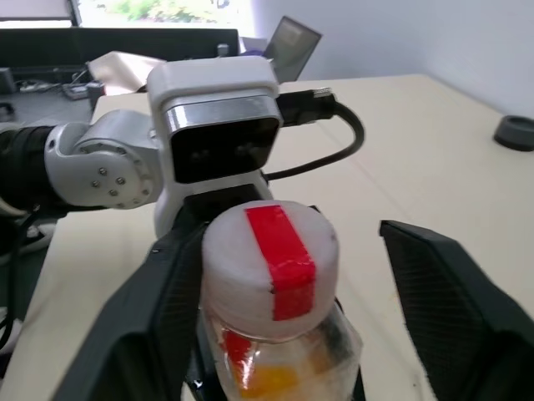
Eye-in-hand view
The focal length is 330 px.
The span of the white cap from edge to edge is 37 millimetres.
The bottle @ (284, 344) lies at roughly 93 millimetres from the camera.
The distance between the camera and the white cap comes out to 88 millimetres.
